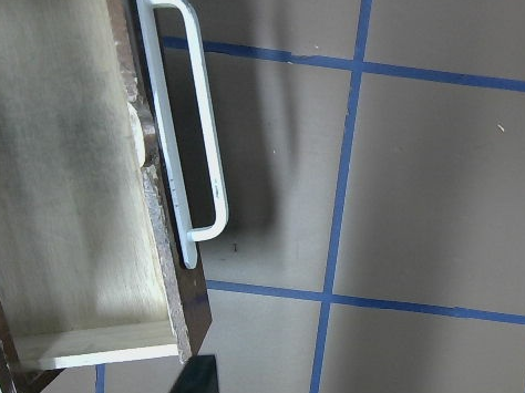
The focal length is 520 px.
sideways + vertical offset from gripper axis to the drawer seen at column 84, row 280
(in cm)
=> The gripper should go 22 centimetres to the left and 5 centimetres down.
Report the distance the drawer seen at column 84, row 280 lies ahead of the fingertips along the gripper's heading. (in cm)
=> It's 25 centimetres.
